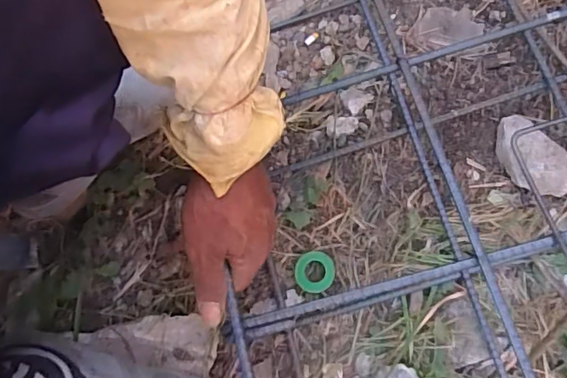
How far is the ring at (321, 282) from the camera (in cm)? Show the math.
Endpoints: (314, 250), (314, 294)
Real size ≈ 5.0 cm
Size in the image = 294 - 250 = 44 px
Focal length ≈ 500 px
Distance from the camera = focal length × real size / size in the image = 500 × 5.0 / 44 = 56.8 cm
